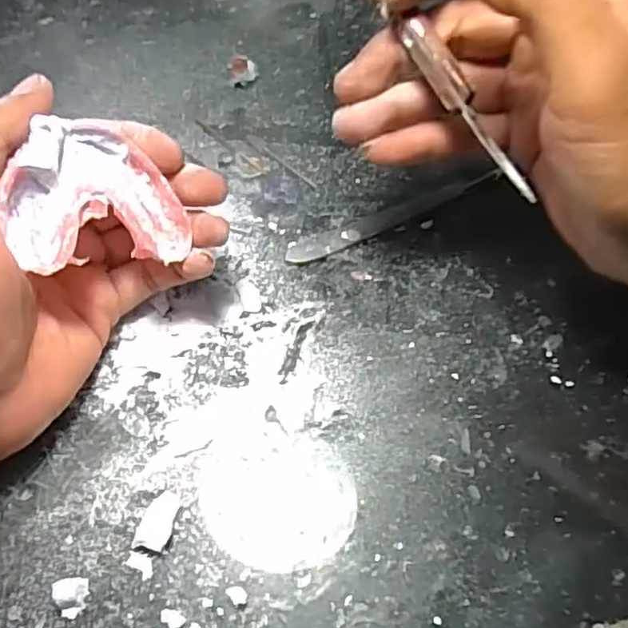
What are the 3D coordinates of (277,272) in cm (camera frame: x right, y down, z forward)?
(-1.7, -2.0, 29.2)

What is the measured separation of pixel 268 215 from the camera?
311mm

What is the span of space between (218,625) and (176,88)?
0.291m

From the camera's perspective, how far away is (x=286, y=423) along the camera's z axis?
0.251m

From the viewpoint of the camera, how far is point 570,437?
0.252 meters

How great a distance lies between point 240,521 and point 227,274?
0.116 metres

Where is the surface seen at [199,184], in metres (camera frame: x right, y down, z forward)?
(-0.044, -0.049, 0.235)

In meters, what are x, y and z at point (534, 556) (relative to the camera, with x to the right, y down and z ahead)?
(0.084, 0.092, 0.225)

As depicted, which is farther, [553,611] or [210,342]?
[210,342]

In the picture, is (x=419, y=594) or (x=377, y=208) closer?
(x=419, y=594)

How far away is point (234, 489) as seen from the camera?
23.6 cm

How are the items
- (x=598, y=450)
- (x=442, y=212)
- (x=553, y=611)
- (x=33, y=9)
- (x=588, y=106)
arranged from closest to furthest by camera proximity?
(x=588, y=106) → (x=553, y=611) → (x=598, y=450) → (x=442, y=212) → (x=33, y=9)

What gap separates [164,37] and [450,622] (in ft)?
1.197

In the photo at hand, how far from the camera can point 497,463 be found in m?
0.245

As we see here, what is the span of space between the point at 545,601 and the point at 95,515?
17.1 centimetres

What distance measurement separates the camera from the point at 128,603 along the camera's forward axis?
21.4 centimetres

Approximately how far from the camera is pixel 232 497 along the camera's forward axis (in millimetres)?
234

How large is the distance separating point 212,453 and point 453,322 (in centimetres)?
12.3

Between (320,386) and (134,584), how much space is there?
104 mm

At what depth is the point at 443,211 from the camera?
0.312 meters

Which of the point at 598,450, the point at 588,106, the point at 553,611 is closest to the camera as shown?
the point at 588,106

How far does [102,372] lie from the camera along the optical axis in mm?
262

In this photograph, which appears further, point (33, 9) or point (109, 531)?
point (33, 9)
